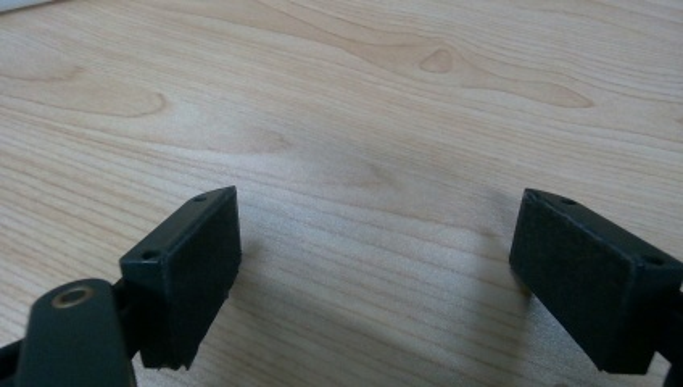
Along the viewing direction, how far away is pixel (582, 216) (cm)? A rough figure will do. Digits only.
7

Where along the depth axis is pixel (635, 324), counting from the camera (cm)? A rough figure will do. Digits only.
6

What's the distance between pixel (635, 324) and pixel (649, 62) (cm)? A rough figure will do. Digits only.
13

Work out how far pixel (380, 357) is from the camera's viewpoint. Use cm. A rough figure will do. Digits only.
9

What distance is pixel (327, 21) from the camera at (cm)? A rough figure will do. Digits only.
15

Given 30 centimetres, is pixel (649, 62) nearer the camera than that? (Y/N)
Y.

What distance separates pixel (545, 99) from the camera (cm)? A rough figure will do. Digits only.
13

Pixel (561, 33) to pixel (380, 357), how far (cm)? A rough figure will do. Digits only.
15

